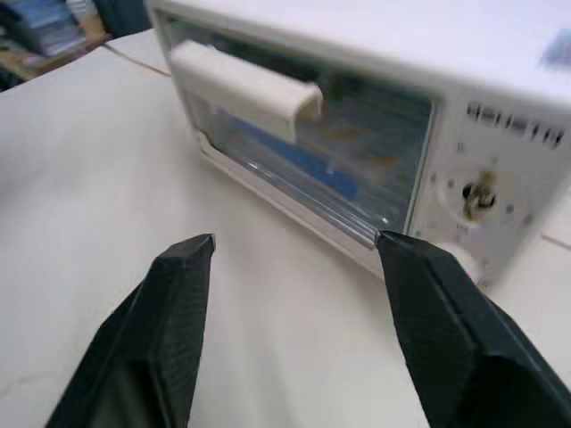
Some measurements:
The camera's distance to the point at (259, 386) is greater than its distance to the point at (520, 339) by 17.6 centimetres.
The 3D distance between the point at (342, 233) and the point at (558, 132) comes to 16.1 centimetres.
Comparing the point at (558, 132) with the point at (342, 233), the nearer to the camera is the point at (558, 132).
